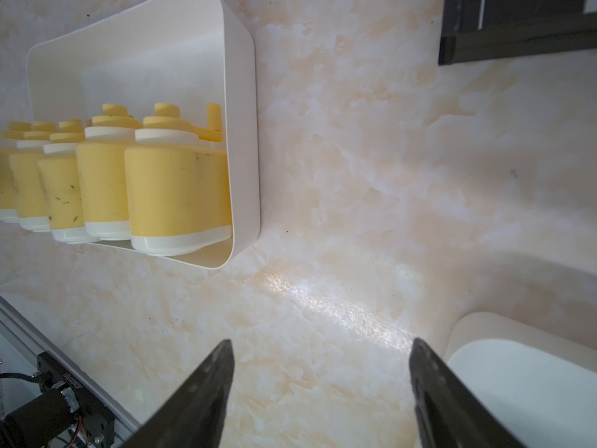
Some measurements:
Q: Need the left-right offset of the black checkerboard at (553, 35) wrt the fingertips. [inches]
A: Lining my fingers up with the black checkerboard at (553, 35) takes a sideways move of 4.2 inches right.
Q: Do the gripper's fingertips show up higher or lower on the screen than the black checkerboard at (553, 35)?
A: In the picture, the gripper's fingertips appear lower than the black checkerboard at (553, 35).
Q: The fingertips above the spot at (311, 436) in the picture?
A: Yes.
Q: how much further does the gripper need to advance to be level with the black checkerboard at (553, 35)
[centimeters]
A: Depth-wise, along the approach, the black checkerboard at (553, 35) lies in front of the fingers by 7.8 centimeters.
